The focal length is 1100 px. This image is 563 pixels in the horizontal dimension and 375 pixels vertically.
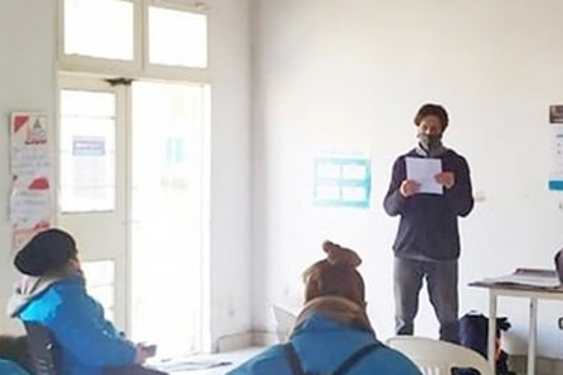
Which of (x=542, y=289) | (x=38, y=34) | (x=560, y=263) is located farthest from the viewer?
(x=38, y=34)

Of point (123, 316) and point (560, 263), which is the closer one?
point (560, 263)

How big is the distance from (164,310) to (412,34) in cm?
251

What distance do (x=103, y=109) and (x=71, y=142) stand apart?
0.33 m

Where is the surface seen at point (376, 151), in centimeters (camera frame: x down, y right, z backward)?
(-25, 66, -762)

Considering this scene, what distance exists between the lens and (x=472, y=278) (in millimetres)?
7186

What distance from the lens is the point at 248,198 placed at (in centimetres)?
823

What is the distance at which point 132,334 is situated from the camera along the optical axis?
7325mm

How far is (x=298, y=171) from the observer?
801 cm

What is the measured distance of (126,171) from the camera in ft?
23.5

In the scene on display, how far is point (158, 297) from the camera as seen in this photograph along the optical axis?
7554mm

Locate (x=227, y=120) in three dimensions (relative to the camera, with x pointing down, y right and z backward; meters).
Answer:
(-0.49, -0.38, -8.00)

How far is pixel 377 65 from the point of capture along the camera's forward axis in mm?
7600

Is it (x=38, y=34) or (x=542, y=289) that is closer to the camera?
(x=542, y=289)

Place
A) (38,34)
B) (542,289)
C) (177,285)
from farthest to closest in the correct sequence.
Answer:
(177,285), (38,34), (542,289)

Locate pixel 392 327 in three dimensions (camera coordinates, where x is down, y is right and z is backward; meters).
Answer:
(0.97, 0.77, -7.68)

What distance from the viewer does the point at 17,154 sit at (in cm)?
640

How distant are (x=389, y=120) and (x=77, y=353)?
389cm

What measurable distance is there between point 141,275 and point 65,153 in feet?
3.48

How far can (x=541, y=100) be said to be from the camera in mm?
6908

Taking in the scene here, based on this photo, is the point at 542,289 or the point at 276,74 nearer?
the point at 542,289

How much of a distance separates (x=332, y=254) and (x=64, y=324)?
1.80m

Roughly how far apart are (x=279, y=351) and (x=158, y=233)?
17.2 feet
